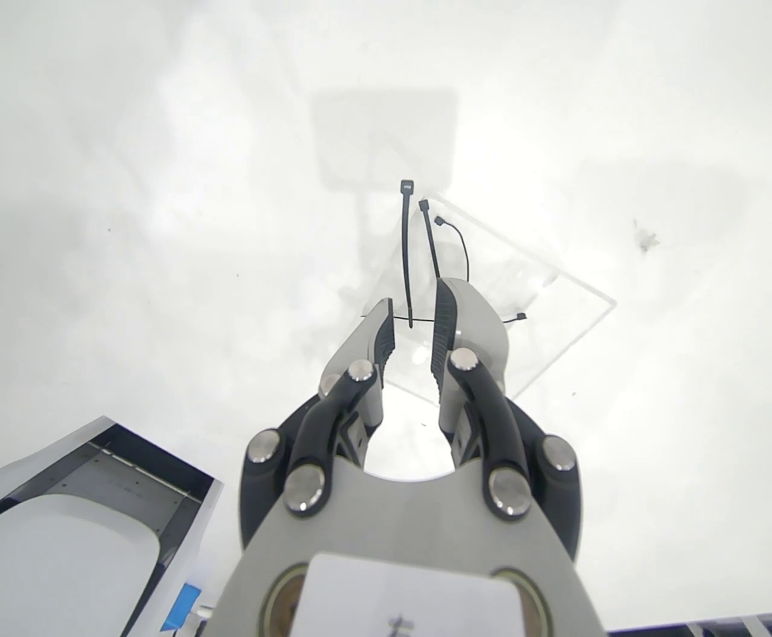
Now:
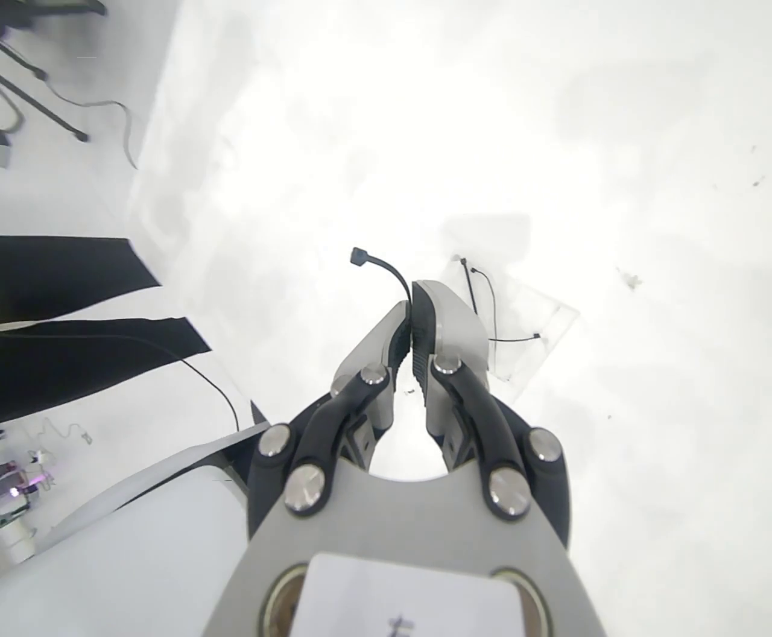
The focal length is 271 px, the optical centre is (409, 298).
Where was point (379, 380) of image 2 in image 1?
moved
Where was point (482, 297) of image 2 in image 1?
[449, 255]
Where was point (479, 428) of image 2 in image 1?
on the gripper
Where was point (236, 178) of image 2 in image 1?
out of view
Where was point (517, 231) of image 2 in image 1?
[514, 155]
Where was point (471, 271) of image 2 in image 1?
[436, 222]
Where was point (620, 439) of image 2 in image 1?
[583, 410]
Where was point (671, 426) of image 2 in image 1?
[635, 395]
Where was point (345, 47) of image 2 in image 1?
out of view
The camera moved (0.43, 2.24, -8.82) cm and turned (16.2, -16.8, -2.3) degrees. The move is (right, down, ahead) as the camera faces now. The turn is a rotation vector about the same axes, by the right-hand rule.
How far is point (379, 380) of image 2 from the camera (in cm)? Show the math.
In image 1: it moved, so can't triangulate
Depth by eye ≈ 8.3 cm
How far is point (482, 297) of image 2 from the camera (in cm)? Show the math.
In image 1: (449, 255)
Lens distortion: small
With the camera's turn undone = (449, 255) rotated by (-16.2, 16.8, 2.3) degrees = (537, 336)
Shift in x = 537 - 482 = 55 px
Pixels from centre = 537 - 409 = 128 px
Depth = (focal length · move right - pixels from centre · move ahead) / shift = (271 · 0.43 - 128 · (-8.82)) / 55 = (116.53 - (-1128.96)) / 55 = 1245.49 / 55 = 22.6 cm
